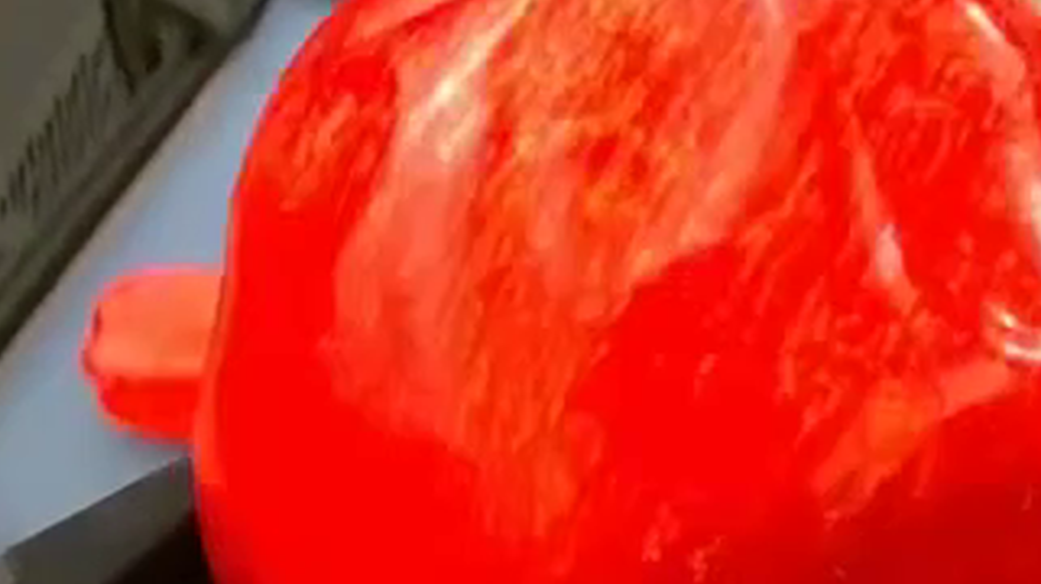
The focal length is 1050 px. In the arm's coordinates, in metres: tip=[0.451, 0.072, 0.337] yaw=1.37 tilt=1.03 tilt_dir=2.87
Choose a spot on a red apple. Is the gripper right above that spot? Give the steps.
Red apple: pixel (702, 358)
Spot straight below the gripper: (643, 481)
Offset right in the picture ≈ -0.006 m (measured parallel to the ground, though from here the point appears right of the landing spot)
Offset up in the picture ≈ -0.017 m (measured parallel to the ground, though from here the point appears above the landing spot)
Picture right, in the arm's axes = (cos(yaw), sin(yaw)) = (cos(1.37), sin(1.37)) = (0.199, 0.980)
Picture up, in the arm's axes = (-sin(yaw), cos(yaw)) = (-0.980, 0.199)
Move = offset right · picture right + offset up · picture up = -0.006 · (0.199, 0.980) + (-0.017) · (-0.980, 0.199) = (0.015, -0.009) m
Goal = tip + move = (0.451, 0.072) + (0.015, -0.009) = (0.466, 0.063) m
Distance to move = √(0.015² + (-0.009)²) = 0.017 m
Lined up (within 0.02 m)? 0.017 < 0.02, so yes
